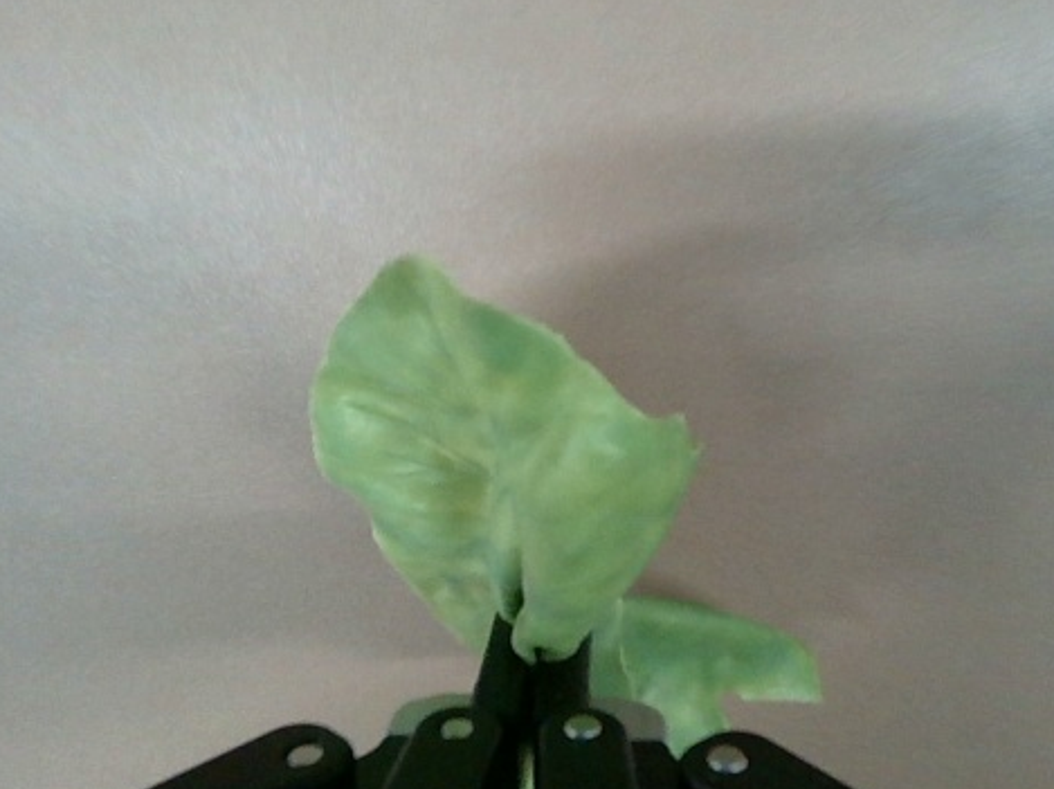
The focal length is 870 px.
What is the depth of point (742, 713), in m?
0.239
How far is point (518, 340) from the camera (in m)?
0.149
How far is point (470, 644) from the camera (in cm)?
16.3
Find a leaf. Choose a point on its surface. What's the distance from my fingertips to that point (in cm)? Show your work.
Where the fingertips would meet: at (541, 689), depth ≈ 16.4 cm
Leaf: at (500, 464), depth ≈ 14.7 cm
Forward = object depth - fingertip depth = 14.7 - 16.4 = -1.7 cm
Right of the fingertips ≈ -0.6 cm
Down from the fingertips ≈ -4.5 cm
Straight-line distance = √(forward² + right² + down²) = √((-1.7)² + (-0.6)² + (-4.5)²) = 4.8 cm
